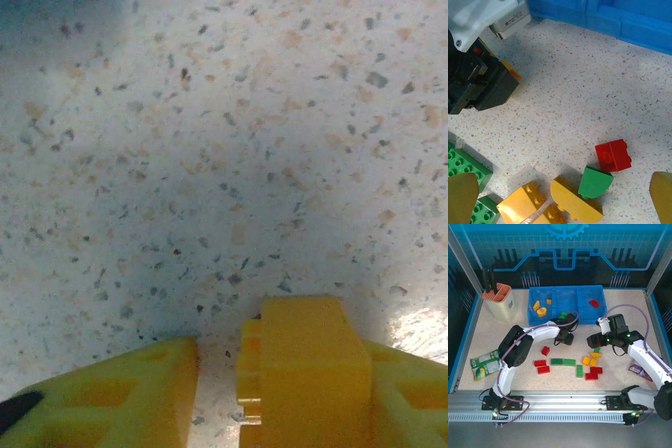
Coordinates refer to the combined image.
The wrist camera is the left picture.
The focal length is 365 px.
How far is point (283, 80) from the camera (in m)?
0.084
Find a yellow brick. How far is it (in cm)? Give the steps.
Pixel: (304, 373)
Opposite edges: (238, 372), (371, 372)
Apparent size = 371 − 238 = 133 px
True size ≈ 2.5 cm
Distance from the camera = focal length × true size ÷ apparent size = 365 × 2.5 ÷ 133 = 6.9 cm
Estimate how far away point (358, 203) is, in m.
0.089
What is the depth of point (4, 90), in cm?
8.3
